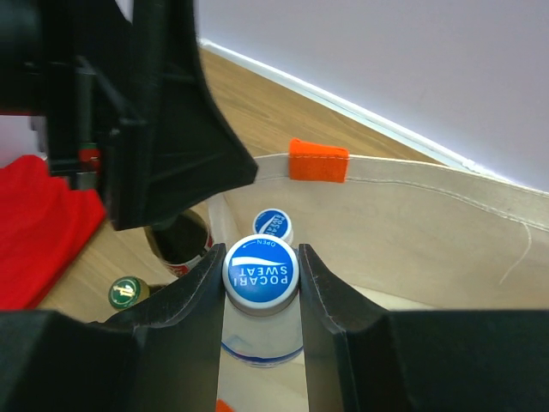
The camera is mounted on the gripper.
> What distance separates the blue-capped Pocari Sweat bottle at [259, 273] from the spot at [224, 141]?
7.2 cm.
> The blue-capped Pocari Sweat bottle at [259, 273]: less than 20 cm from camera?
Yes.
> If I'm looking through this camera, how far away is the spot at [232, 185]?
18.6 cm.
> Less than 20 cm from the camera: is that where the spot at [4, 264] is?
No.
